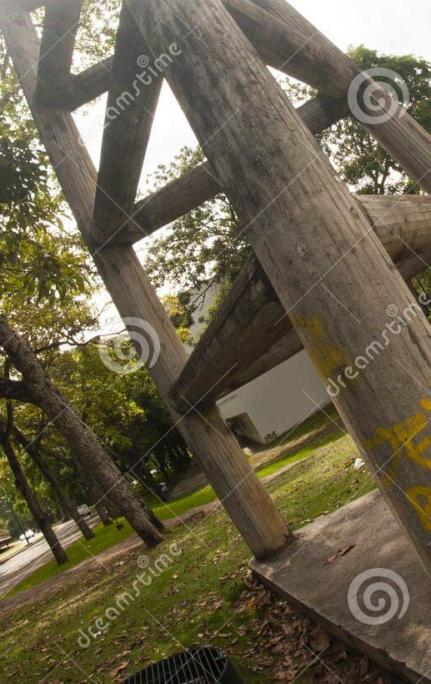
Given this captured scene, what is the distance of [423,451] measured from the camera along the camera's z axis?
2.62m

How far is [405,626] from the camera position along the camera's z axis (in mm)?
3684

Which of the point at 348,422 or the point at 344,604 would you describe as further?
the point at 344,604

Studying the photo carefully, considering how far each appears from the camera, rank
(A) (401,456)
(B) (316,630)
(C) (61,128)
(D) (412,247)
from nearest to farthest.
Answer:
(A) (401,456), (D) (412,247), (B) (316,630), (C) (61,128)

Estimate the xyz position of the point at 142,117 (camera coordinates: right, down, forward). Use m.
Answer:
(-0.51, -1.57, 4.53)

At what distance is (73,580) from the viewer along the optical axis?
16256 mm

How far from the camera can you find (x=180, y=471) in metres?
48.3

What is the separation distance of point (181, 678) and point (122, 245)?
324cm

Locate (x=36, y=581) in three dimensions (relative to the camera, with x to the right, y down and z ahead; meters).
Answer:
(-4.96, 6.52, 20.39)

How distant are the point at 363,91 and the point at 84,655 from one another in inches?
258

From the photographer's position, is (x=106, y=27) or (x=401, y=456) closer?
(x=401, y=456)

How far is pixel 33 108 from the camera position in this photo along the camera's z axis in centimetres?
588

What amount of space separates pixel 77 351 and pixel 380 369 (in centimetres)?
2146

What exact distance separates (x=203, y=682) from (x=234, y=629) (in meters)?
1.37

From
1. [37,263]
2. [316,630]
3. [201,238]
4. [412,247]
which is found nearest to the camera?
[412,247]

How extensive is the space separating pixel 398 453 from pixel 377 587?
77.3 inches

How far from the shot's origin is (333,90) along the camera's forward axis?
5805mm

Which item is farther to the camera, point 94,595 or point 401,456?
point 94,595

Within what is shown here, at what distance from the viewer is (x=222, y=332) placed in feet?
12.9

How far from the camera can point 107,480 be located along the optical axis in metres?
14.7

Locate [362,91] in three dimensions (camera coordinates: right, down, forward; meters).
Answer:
(1.31, -2.24, 5.68)

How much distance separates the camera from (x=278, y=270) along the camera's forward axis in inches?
111

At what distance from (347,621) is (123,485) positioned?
10.7 meters
